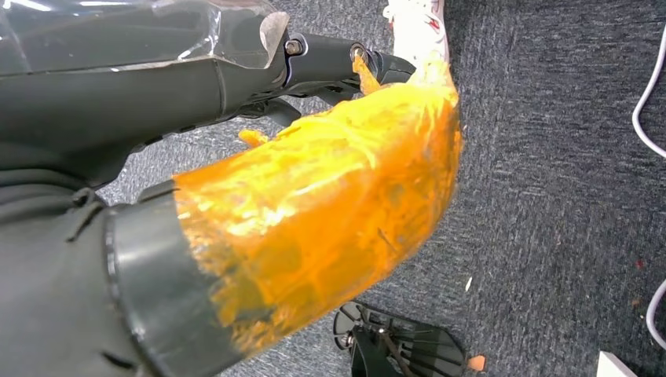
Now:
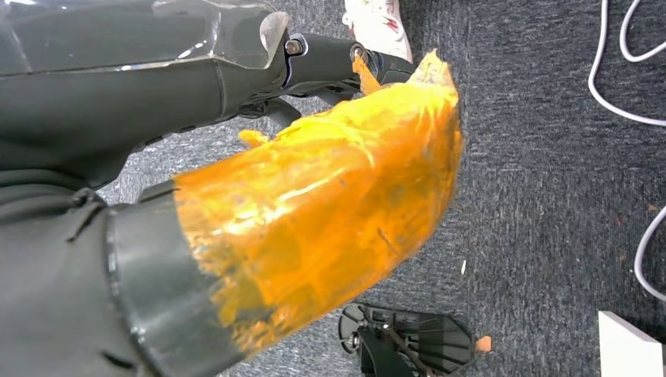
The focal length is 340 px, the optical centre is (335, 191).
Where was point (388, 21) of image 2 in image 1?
[430, 20]
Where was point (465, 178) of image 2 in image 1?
[484, 195]
